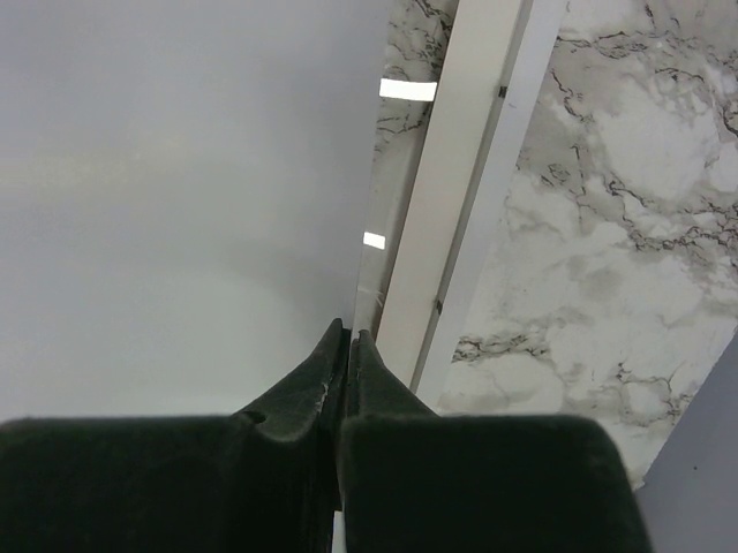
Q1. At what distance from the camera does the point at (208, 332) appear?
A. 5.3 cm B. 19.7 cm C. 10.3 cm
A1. B. 19.7 cm

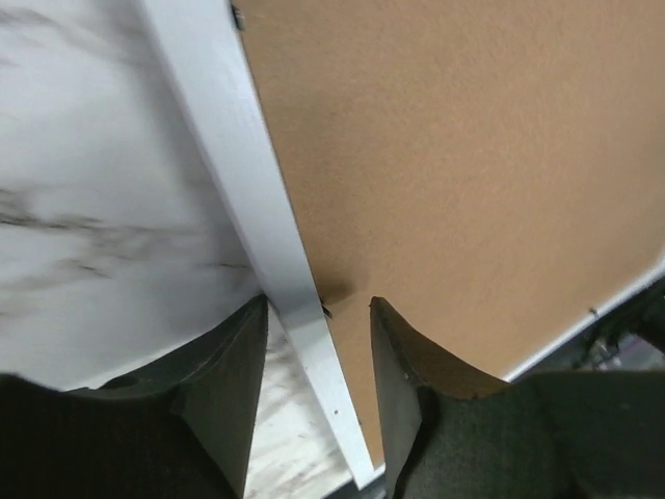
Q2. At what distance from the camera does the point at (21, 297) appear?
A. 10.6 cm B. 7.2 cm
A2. A. 10.6 cm

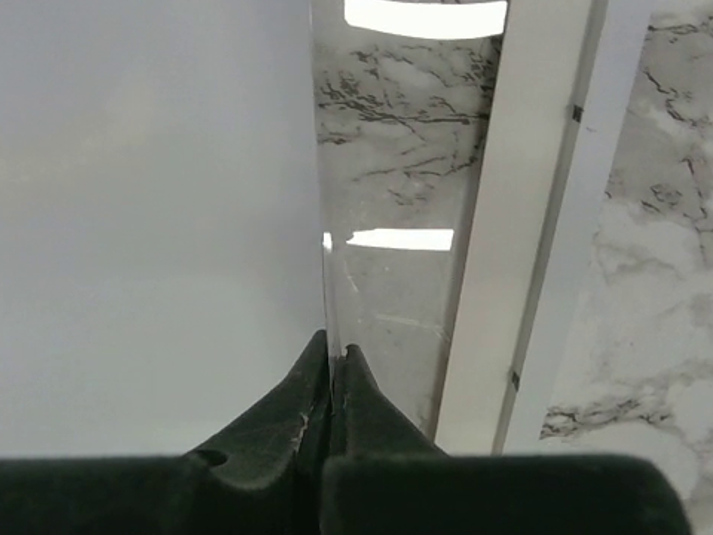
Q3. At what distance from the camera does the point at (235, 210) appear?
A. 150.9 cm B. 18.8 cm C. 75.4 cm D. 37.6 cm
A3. B. 18.8 cm

